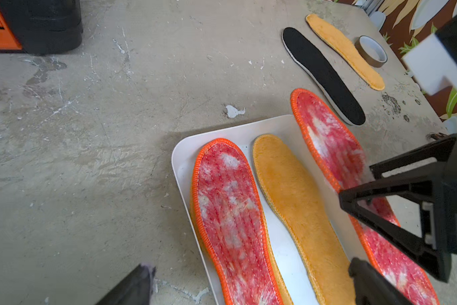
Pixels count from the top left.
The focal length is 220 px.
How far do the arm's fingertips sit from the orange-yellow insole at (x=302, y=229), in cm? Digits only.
18.4
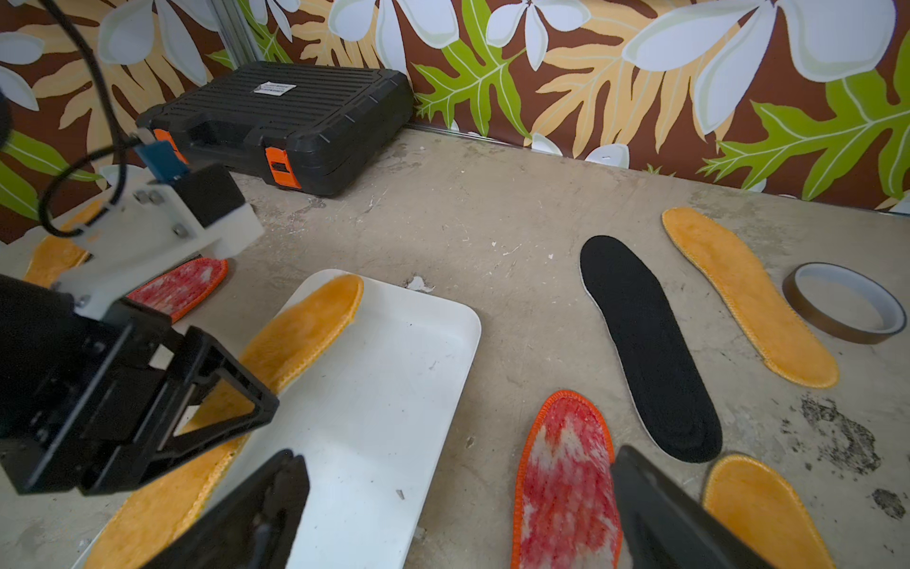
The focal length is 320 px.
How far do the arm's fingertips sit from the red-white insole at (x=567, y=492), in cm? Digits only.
18.5
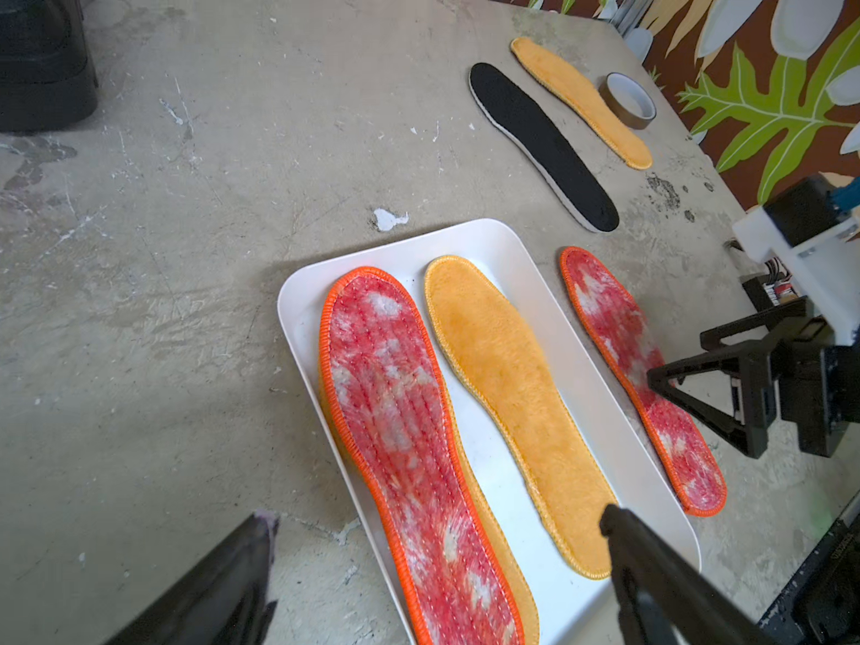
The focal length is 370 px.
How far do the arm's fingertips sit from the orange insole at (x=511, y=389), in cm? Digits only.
18.0
